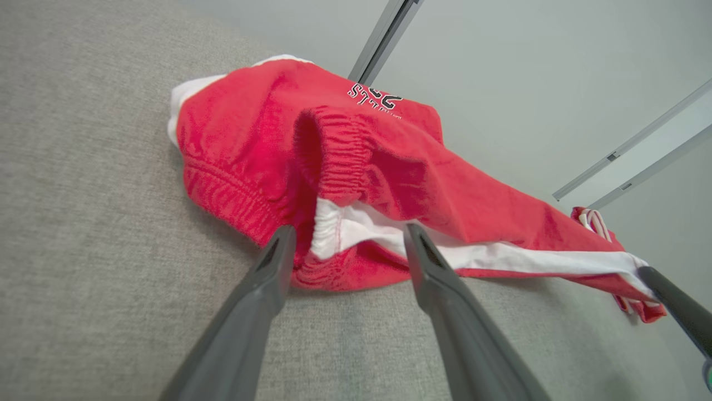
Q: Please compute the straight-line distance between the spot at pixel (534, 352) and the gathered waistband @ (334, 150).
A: 21.5 centimetres
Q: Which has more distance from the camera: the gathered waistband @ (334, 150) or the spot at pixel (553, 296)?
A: The spot at pixel (553, 296)
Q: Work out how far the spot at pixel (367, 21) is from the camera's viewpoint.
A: 57.0 centimetres
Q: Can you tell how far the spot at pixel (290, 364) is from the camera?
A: 11.0 centimetres
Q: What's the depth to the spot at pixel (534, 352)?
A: 19.9 centimetres
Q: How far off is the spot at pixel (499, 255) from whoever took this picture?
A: 20.2 centimetres
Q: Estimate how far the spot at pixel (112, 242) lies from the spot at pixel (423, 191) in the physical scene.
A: 12.9 centimetres
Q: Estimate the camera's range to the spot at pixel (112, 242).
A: 9.9 centimetres
